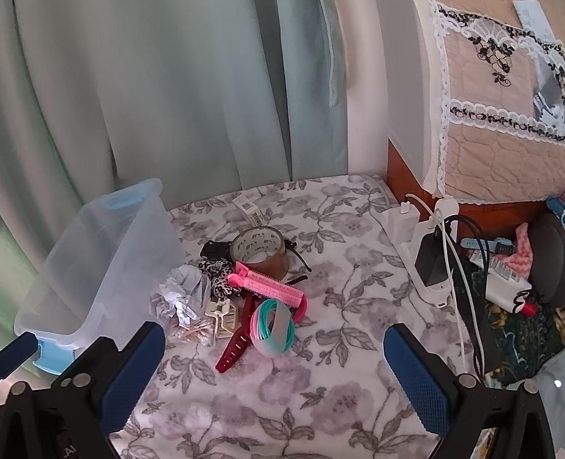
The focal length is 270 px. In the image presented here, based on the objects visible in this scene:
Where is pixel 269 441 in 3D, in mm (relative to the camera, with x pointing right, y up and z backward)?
(-12, -235, -224)

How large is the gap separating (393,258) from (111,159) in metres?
0.595

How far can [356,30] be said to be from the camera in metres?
0.377

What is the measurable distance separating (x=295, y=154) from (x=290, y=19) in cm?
27.8

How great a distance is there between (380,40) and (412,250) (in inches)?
15.16

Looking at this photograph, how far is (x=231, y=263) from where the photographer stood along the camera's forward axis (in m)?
0.421

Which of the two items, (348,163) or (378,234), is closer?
(378,234)

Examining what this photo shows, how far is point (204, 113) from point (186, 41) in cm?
14.7

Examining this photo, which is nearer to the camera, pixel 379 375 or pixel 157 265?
pixel 379 375

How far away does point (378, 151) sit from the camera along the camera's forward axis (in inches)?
21.50

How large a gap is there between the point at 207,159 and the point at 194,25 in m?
0.280

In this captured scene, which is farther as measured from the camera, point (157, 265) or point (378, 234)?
point (378, 234)

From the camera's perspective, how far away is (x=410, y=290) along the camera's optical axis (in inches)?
13.48

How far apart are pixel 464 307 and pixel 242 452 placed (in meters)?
0.347

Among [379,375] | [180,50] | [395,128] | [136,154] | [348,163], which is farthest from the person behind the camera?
[348,163]

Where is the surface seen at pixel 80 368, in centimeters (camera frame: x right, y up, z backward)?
(-9.4, -6.3, -8.4)

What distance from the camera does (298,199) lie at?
55.0 centimetres

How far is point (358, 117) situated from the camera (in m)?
0.504

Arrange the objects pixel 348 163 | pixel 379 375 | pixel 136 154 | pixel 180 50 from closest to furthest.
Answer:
pixel 379 375, pixel 180 50, pixel 136 154, pixel 348 163

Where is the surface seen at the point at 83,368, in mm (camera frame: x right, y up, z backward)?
(-93, -64, -85)

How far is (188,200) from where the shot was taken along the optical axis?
599 mm

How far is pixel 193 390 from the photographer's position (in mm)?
285

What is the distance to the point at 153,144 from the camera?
46.7cm
